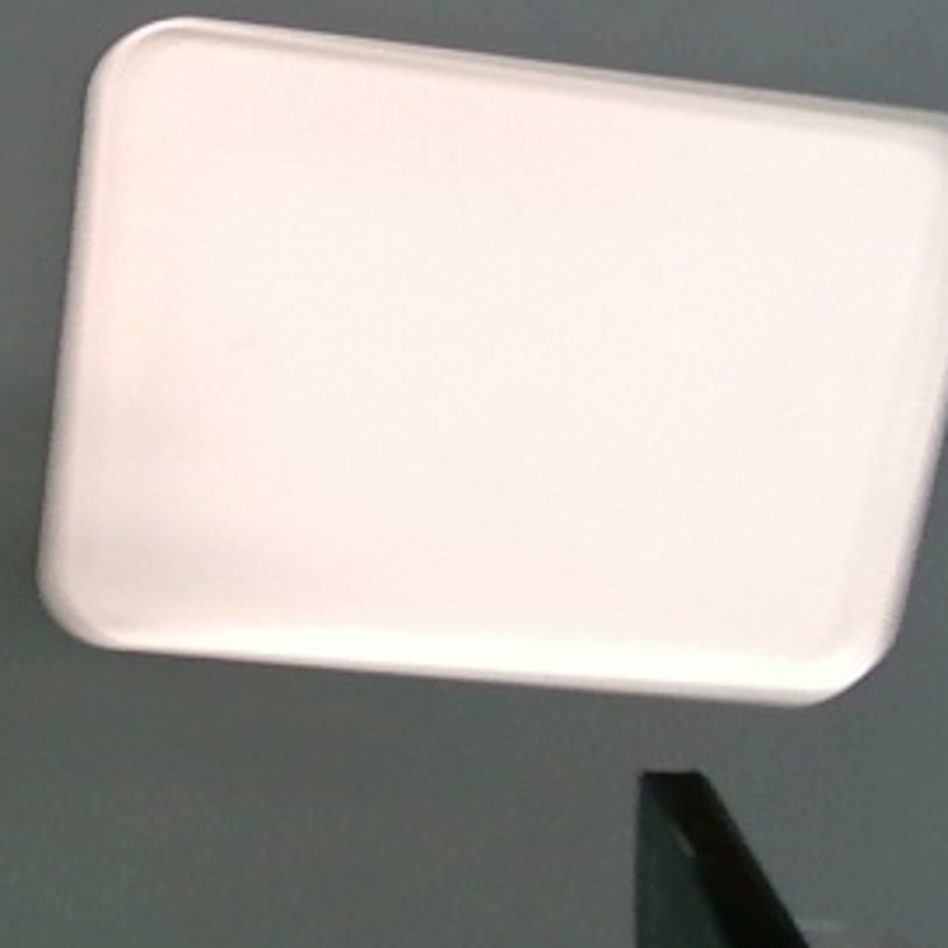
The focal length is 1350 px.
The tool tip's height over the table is 40.2 centimetres.
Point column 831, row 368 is 0.0 centimetres above the table.
